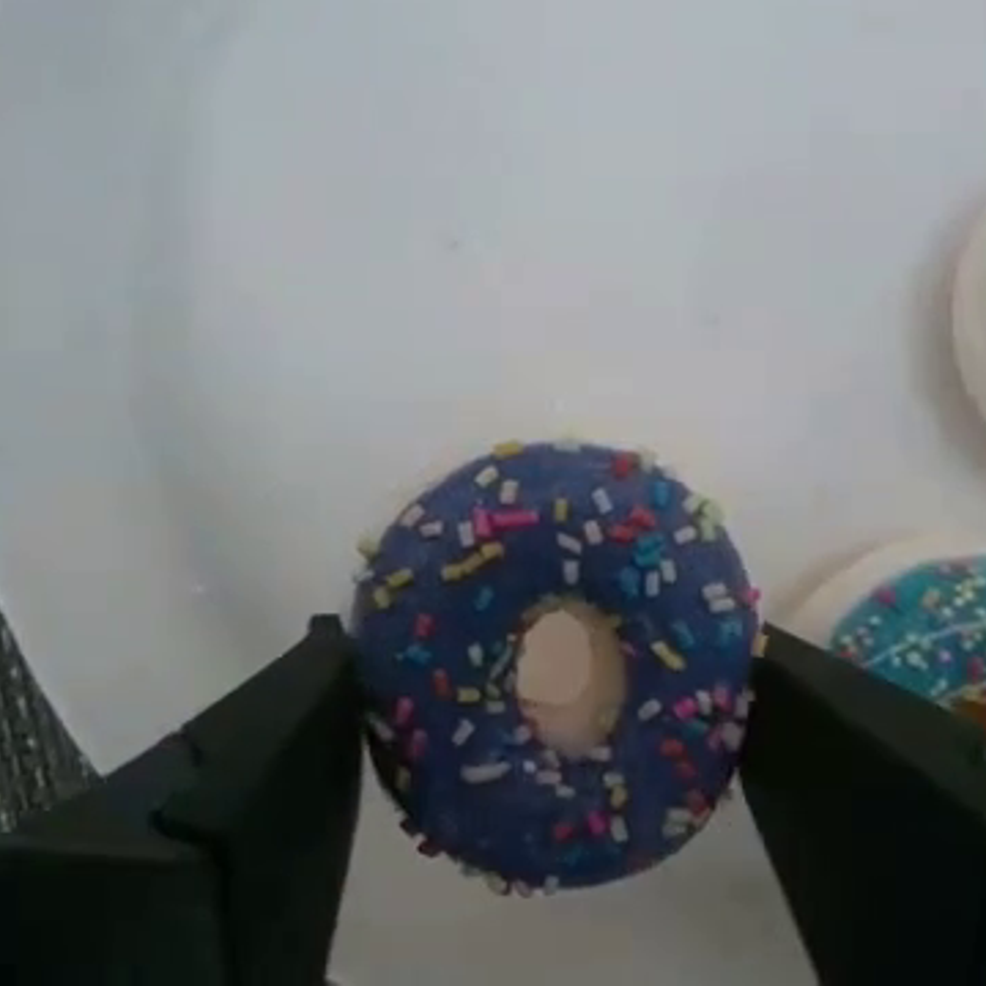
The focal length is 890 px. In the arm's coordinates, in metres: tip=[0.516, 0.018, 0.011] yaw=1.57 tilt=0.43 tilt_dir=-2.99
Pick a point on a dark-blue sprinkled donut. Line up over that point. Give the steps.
Dark-blue sprinkled donut: at (557, 661)
Where the gripper would land: (552, 650)
Error right in the picture ≈ 0.000 m
Error up in the picture ≈ 0.001 m
Picture right, in the arm's axes = (cos(yaw), sin(yaw)) = (cos(1.57), sin(1.57)) = (0.001, 1.000)
Picture up, in the arm's axes = (-sin(yaw), cos(yaw)) = (-1.000, 0.001)
Move = error right · picture right + error up · picture up = 0.000 · (0.001, 1.000) + 0.001 · (-1.000, 0.001) = (-0.001, 0.000) m
New position = tip + move = (0.516, 0.018) + (-0.001, 0.000) = (0.515, 0.018) m
Length of the move = √((-0.001)² + 0.000²) = 0.001 m
Already lined up (within 0.02 m)? 0.001 < 0.02, so yes
